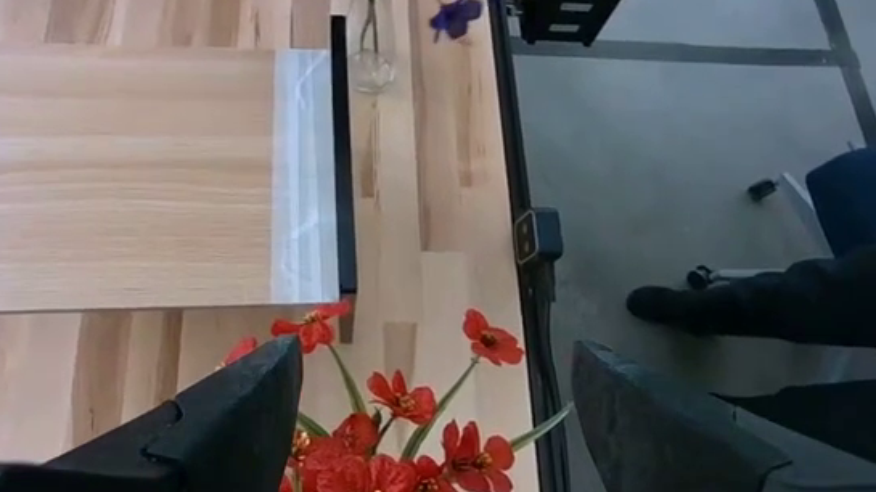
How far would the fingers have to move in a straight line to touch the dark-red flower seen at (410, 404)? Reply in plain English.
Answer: I estimate 0.127 metres.
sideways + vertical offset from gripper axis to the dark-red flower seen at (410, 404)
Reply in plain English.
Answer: You'd move 0.005 metres to the left and 0.077 metres down.
